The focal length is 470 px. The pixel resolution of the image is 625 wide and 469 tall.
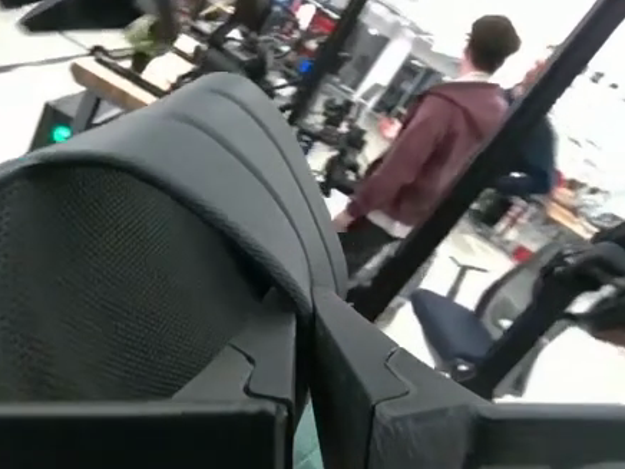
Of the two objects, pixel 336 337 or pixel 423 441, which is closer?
pixel 423 441

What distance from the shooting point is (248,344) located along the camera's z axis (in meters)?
0.074

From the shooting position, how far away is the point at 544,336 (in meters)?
0.722

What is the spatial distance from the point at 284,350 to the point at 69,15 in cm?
38.0

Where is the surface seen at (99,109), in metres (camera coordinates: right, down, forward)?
(-0.826, -0.484, 1.712)

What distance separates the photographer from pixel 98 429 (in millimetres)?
33

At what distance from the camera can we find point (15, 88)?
306.2cm

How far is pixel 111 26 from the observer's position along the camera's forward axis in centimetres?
36.4

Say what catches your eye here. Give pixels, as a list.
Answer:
- black slide (103, 284)

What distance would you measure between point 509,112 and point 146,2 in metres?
0.440

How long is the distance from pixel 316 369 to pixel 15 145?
3061 millimetres

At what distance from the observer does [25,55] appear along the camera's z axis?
3.524m

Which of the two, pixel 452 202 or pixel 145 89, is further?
pixel 145 89

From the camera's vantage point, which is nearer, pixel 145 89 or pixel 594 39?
pixel 594 39

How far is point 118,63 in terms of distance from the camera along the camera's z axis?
6.052 feet

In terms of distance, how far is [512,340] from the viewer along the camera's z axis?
75.1 centimetres

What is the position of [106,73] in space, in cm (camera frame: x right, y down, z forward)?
(-79.3, -61.8, 170.0)
